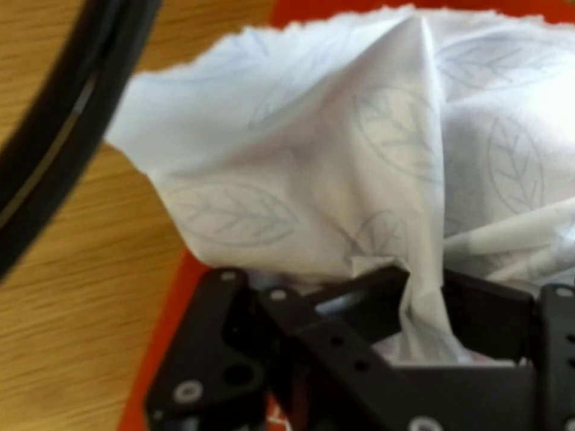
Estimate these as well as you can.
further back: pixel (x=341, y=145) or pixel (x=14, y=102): Pixel (x=14, y=102).
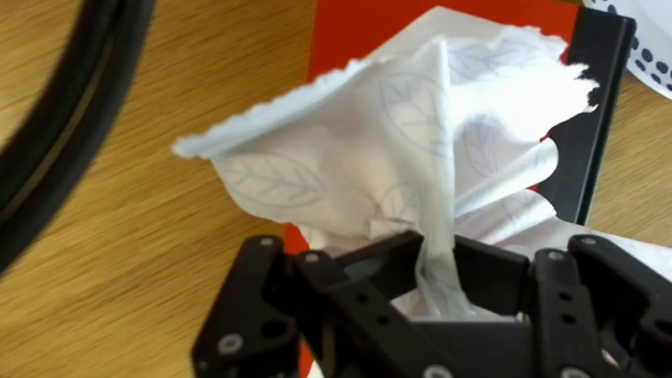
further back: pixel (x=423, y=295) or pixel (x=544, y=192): Pixel (x=544, y=192).
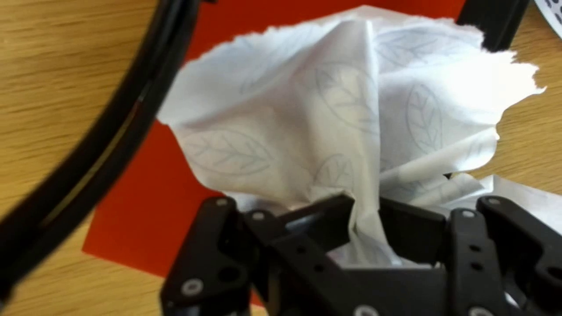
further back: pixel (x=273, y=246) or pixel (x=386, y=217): Pixel (x=386, y=217).
